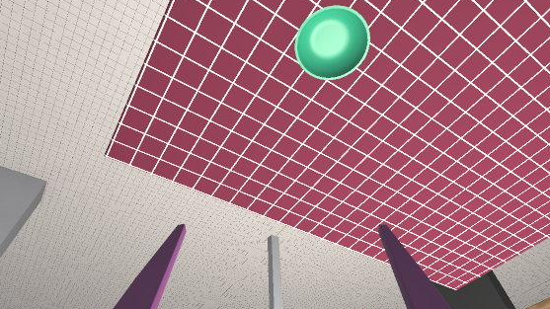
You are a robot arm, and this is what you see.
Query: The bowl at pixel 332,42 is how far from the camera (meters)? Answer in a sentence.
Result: The photo places the bowl at pixel 332,42 at a depth of 0.40 meters.
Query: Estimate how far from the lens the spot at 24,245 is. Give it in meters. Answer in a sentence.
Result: The spot at 24,245 sits 1.74 meters from the camera.
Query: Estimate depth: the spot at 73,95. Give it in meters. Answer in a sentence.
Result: From the lens, the spot at 73,95 is about 1.21 meters away.
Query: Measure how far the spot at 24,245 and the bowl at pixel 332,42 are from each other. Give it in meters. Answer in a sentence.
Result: The estimated distance from the bowl at pixel 332,42 to the spot at 24,245 is 2.02 meters.
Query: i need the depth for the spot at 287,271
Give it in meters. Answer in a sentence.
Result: The range from the camera to the spot at 287,271 is 2.01 meters.
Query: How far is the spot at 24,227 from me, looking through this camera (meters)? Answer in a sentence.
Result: Seen from the camera, the spot at 24,227 lies at a depth of 1.65 meters.
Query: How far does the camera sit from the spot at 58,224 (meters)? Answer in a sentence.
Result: In this image, the depth of the spot at 58,224 is roughly 1.65 meters.
